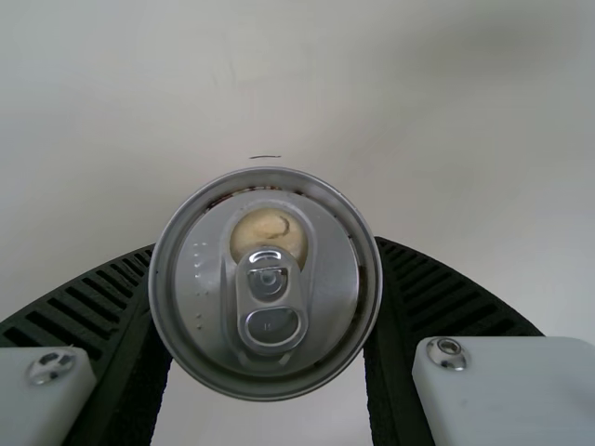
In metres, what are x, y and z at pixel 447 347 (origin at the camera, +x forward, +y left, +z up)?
(0.073, -0.030, -0.026)

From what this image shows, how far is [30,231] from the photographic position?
24.7 cm

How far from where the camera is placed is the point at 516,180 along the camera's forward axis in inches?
11.20

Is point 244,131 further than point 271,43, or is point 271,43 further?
point 271,43

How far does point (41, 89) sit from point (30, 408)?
0.294 meters

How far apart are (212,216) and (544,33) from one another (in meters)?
0.376

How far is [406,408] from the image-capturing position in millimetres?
68

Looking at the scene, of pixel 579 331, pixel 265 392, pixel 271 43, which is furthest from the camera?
pixel 271 43

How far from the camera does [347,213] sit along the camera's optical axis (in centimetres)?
10.3

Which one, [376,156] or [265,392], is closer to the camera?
[265,392]

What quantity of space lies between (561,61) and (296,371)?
375 millimetres

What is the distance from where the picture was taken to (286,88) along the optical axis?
0.957 feet

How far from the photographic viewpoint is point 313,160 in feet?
0.907

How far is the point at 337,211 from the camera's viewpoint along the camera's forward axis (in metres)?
0.104

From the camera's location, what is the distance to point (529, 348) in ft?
0.228

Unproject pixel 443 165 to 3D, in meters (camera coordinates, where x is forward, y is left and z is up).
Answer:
(0.283, -0.115, 0.040)

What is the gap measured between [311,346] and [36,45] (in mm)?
333
